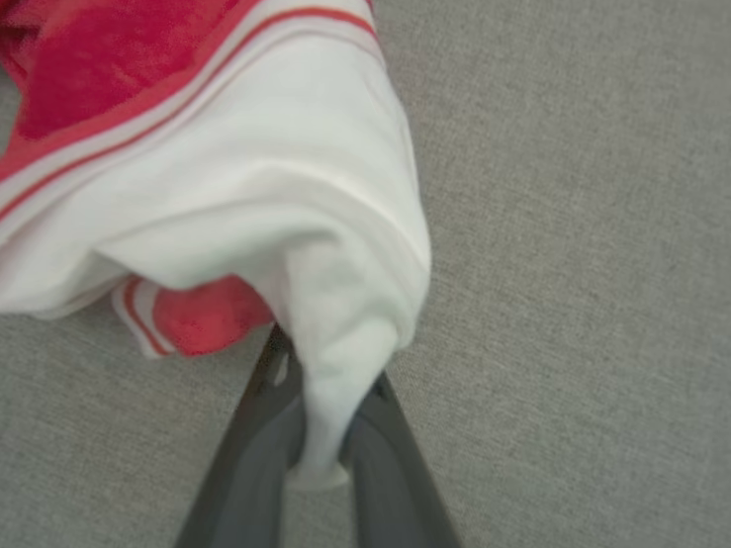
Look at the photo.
nearer item, the point at (95, 359) vs the point at (488, 217) = the point at (95, 359)
camera depth of the point at (26, 384) = 14 centimetres
the point at (488, 217) to the point at (95, 359) straight line = 14 centimetres
3D dist the point at (660, 162) to the point at (100, 485) = 23 centimetres
the point at (682, 33) distance from viewpoint = 22 centimetres
the point at (660, 162) vs the point at (92, 391) nearer camera = the point at (92, 391)
distance from camera to the point at (100, 485) = 14 centimetres
the point at (682, 33) ↔ the point at (26, 384) distance = 29 centimetres
